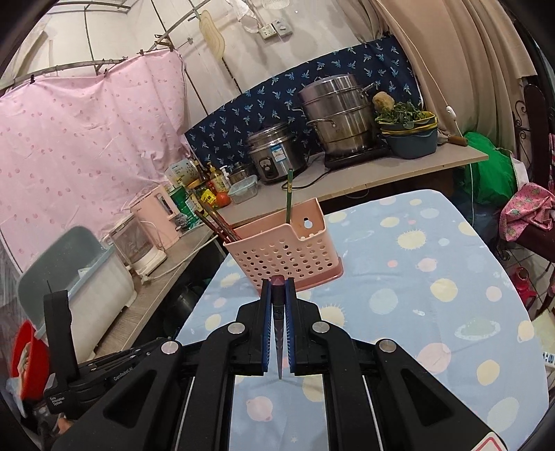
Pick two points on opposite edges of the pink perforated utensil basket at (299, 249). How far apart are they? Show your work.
True size ≈ 17.9 cm
Edge pixels: (242, 270), (330, 235)
Size in pixels = √((330 - 242)² + (270 - 235)²) = 95 px
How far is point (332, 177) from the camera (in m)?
0.786
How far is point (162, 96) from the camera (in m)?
0.996
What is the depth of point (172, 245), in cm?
82.3
